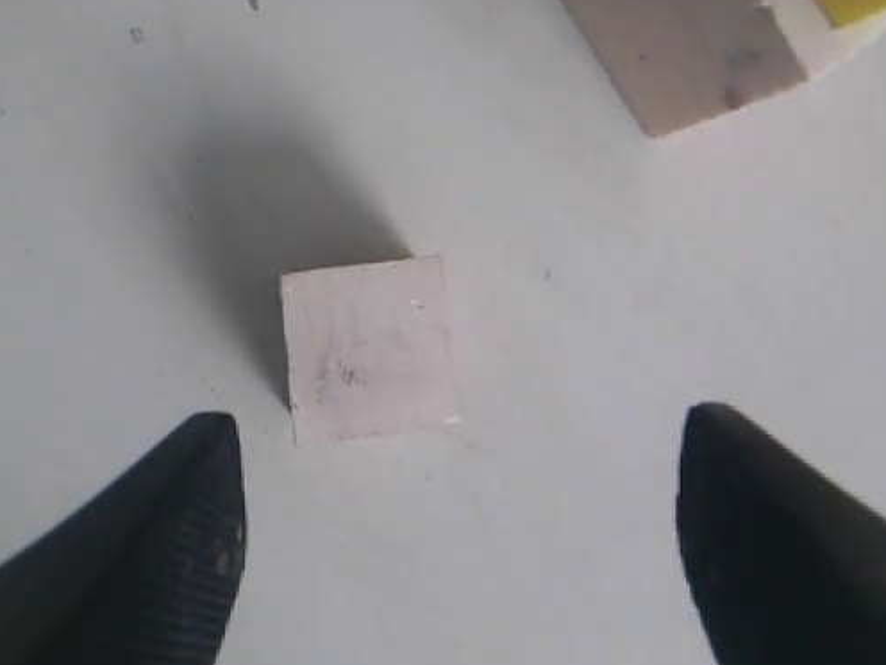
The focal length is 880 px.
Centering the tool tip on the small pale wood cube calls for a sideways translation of 0.021 metres to the left.
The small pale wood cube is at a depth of 0.204 metres.
